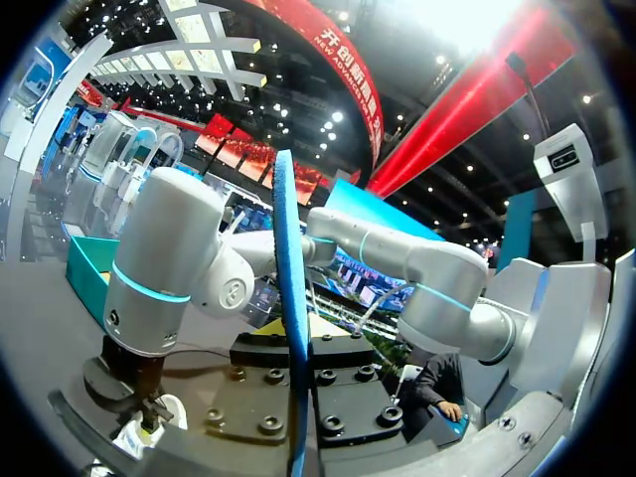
Point (457, 159) sits 12.9 feet from the camera.
Seen from the camera, point (485, 243) lies at a depth of 18.6 feet.
Looking through the camera, point (355, 120) is about 14.2 feet away.
Point (348, 197) lies at roughly 7.8 feet from the camera.
From the viewpoint of this photo, point (350, 88) is 9.9 feet away.
As far as I can tell, point (459, 163) is 13.1 feet from the camera.
The vector from point (348, 197) to point (485, 243) has a length of 22.2 feet.
Measured in 3D, the distance from point (457, 159) to point (355, 120) is 8.8 feet.
